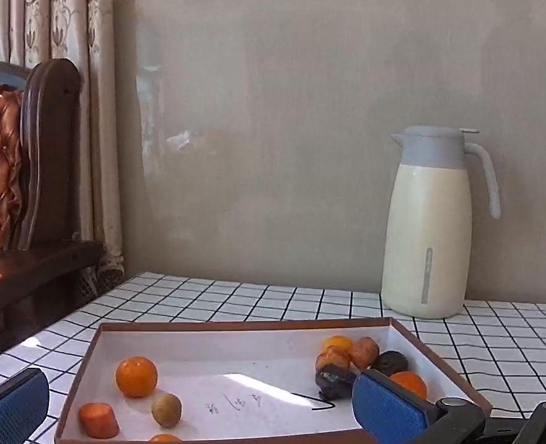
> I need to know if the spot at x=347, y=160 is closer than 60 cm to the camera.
no
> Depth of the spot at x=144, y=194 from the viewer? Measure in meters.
0.858 m
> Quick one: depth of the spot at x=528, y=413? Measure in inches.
15.1 in
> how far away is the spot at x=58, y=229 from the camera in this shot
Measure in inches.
29.6 in
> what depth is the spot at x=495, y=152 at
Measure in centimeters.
72.5 cm
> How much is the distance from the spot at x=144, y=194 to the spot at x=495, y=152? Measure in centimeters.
64.3 cm
